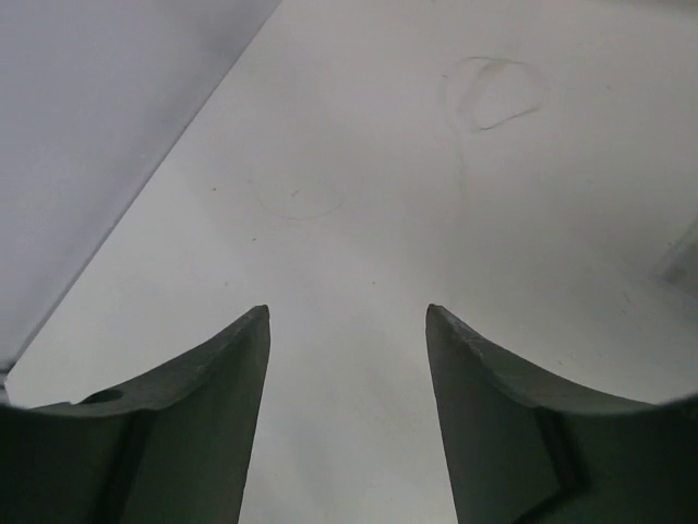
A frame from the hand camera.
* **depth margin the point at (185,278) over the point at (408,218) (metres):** 0.10
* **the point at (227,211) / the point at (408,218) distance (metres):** 0.19
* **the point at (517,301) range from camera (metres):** 0.28
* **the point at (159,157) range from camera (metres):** 0.50
